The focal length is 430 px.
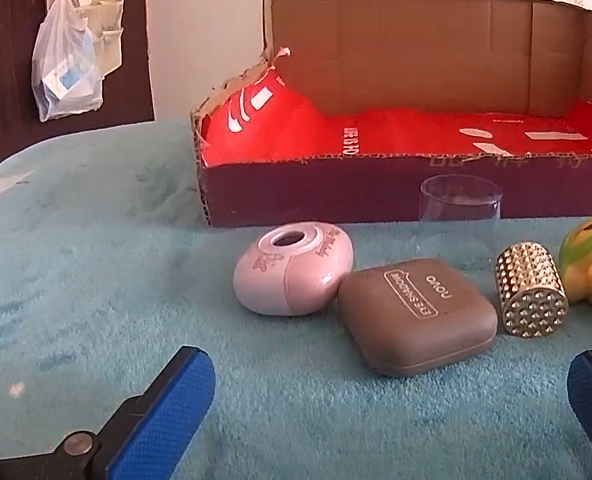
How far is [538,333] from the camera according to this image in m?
0.137

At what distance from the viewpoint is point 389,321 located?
5.17 inches

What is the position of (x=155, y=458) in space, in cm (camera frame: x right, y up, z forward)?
(-3.3, -4.6, 8.1)

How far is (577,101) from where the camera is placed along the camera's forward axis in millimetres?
398

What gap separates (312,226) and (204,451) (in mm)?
102

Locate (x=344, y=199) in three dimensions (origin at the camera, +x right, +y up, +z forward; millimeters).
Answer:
(25, 21, 219)

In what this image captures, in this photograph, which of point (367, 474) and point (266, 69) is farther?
point (266, 69)

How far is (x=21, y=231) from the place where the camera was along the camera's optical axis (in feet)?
0.866

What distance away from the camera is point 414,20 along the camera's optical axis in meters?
0.390

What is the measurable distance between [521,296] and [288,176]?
124 mm

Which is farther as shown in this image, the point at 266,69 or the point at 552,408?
the point at 266,69

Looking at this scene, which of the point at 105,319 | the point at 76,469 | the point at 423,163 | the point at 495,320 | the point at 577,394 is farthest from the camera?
the point at 423,163

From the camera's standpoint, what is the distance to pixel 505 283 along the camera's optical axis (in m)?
0.142

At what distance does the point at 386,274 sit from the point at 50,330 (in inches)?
5.80

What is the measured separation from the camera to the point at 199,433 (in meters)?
0.118

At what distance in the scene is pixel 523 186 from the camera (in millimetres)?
201

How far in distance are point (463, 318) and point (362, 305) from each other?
1.33 inches

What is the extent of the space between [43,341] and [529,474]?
0.608 feet

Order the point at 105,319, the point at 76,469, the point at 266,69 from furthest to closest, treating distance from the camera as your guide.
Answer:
the point at 266,69 > the point at 105,319 > the point at 76,469

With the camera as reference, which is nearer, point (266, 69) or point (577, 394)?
point (577, 394)

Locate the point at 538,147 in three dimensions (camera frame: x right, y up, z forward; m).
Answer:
(0.209, 0.082, 0.326)

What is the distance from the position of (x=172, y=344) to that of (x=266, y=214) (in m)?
0.097

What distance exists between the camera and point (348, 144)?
0.349 metres
